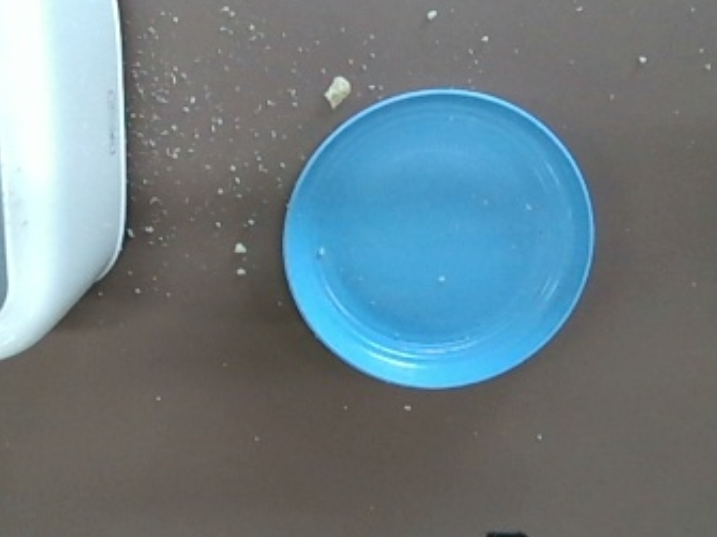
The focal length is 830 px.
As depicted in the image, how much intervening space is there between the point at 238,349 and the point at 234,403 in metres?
0.041

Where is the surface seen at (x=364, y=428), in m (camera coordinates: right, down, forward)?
(0.004, 0.113, 0.594)

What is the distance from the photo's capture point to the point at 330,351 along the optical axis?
576 millimetres

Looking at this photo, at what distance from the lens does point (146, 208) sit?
0.539 m

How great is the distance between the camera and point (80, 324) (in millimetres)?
560

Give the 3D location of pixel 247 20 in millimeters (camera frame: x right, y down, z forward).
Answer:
(-70, -155, 508)

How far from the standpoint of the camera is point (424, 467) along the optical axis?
0.606 meters

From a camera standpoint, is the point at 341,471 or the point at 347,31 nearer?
the point at 347,31

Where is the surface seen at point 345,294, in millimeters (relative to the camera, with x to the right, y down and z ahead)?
(-9, 17, 558)

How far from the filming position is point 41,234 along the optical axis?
382 mm

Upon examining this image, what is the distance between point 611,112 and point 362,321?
0.210 meters

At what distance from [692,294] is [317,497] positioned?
0.974 feet

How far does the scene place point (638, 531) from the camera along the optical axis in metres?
0.631

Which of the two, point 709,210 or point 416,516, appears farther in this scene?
point 416,516

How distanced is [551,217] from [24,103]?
1.090 ft

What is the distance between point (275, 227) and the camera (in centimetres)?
54.8

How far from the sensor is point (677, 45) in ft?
1.736

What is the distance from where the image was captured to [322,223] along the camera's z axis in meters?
0.539

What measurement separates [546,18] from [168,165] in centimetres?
25.7

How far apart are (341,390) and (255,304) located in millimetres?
86

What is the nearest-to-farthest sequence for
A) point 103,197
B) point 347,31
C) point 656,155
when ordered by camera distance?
point 103,197, point 347,31, point 656,155

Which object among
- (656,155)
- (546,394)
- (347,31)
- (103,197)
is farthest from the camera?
(546,394)

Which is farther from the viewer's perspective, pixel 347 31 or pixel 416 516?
pixel 416 516
